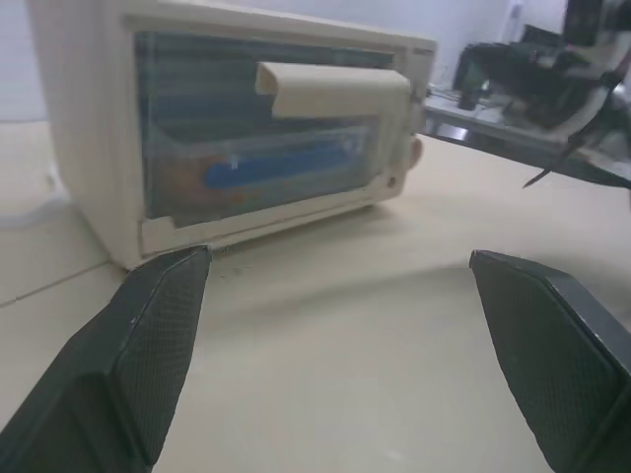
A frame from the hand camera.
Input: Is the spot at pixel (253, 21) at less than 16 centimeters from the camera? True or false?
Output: false
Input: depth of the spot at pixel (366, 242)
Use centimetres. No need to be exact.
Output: 37 centimeters
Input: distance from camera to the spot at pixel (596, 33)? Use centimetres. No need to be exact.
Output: 27 centimeters
